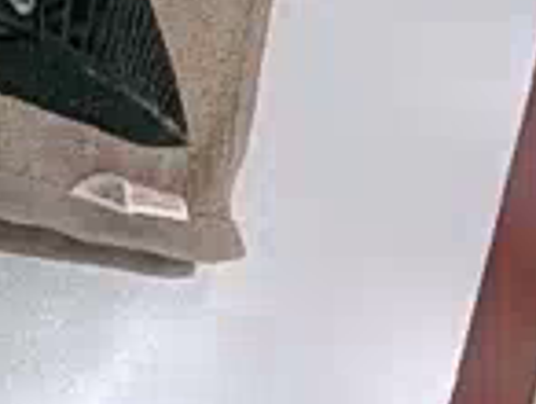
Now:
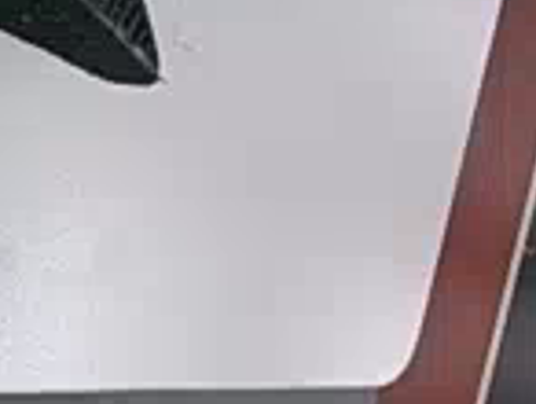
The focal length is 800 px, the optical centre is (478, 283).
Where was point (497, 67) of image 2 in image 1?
out of view
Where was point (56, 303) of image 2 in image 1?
[25, 381]
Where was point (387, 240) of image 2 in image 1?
[414, 296]
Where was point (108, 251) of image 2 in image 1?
[88, 322]
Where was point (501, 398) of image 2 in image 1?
out of view
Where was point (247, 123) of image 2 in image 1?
[253, 175]
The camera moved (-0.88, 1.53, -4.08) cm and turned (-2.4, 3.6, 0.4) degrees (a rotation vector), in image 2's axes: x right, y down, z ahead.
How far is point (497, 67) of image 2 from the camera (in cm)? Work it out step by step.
In image 1: out of view, so can't triangulate
Depth by eye ≈ 267.5 cm
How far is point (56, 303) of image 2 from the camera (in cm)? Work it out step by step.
In image 1: (25, 381)
Lens distortion: small
Corrected for the turn = (25, 381) rotated by (2.4, -3.6, -0.4) degrees = (-41, 354)
Shift in x = -41 - 56 = -97 px
Pixels from centre = -41 - 478 = -519 px
Depth = (focal length * move right - pixels from centre * move ahead) / shift = (800 * (-0.88) - (-519) * (-4.08)) / (-97) = (-704 - 2117.52) / (-97) = -2821.52 / (-97) = 29.1 cm
